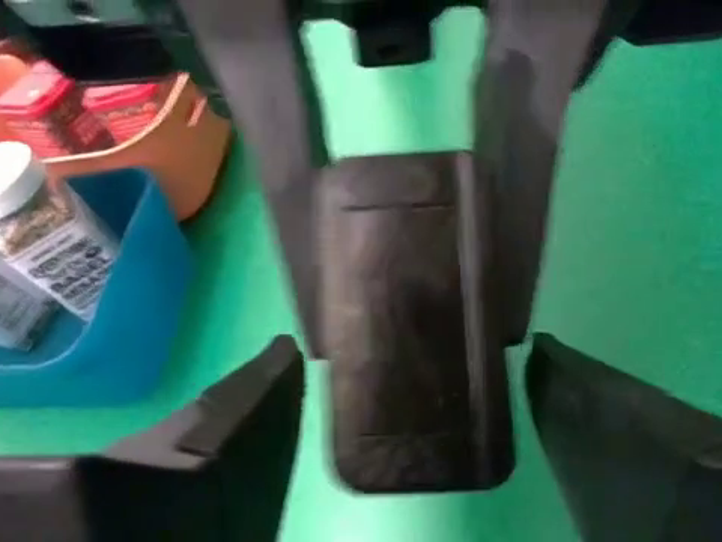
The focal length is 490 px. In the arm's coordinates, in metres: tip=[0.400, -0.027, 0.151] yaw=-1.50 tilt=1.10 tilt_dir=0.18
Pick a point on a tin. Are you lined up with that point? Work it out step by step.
Tin: pixel (408, 315)
Where the gripper would land if it went straight down: (413, 359)
Gap right in the picture ≈ 0.002 m
Gap up in the picture ≈ -0.013 m (measured in the arm's xy plane; from this camera angle, the point appears above the landing spot)
Picture right, in the arm's axes = (cos(yaw), sin(yaw)) = (cos(-1.50), sin(-1.50)) = (0.071, -0.997)
Picture up, in the arm's axes = (-sin(yaw), cos(yaw)) = (0.997, 0.071)
Move = gap right * picture right + gap up * picture up = 0.002 * (0.071, -0.997) + (-0.013) * (0.997, 0.071) = (-0.013, -0.003) m
Goal = tip + move = (0.400, -0.027) + (-0.013, -0.003) = (0.387, -0.030) m
Distance to move = sqrt((-0.013)^2 + (-0.003)^2) = 0.013 m
Lined up (within 0.02 m)? 0.013 < 0.02, so yes
